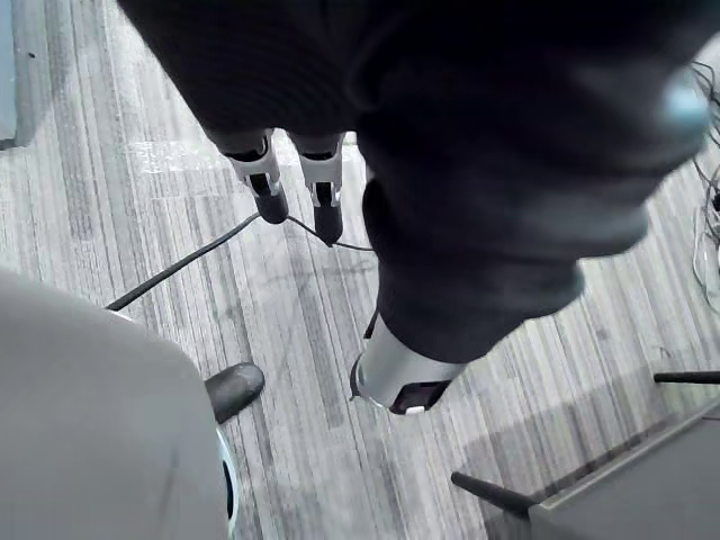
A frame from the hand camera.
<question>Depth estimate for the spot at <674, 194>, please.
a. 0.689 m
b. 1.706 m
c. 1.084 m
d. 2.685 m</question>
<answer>c. 1.084 m</answer>
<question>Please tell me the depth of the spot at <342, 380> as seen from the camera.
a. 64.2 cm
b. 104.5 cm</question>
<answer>a. 64.2 cm</answer>
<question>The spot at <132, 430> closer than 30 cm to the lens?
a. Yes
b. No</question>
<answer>a. Yes</answer>
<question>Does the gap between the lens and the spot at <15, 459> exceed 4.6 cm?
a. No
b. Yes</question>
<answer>b. Yes</answer>
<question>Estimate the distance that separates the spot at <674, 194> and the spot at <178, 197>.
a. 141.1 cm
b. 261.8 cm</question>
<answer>a. 141.1 cm</answer>
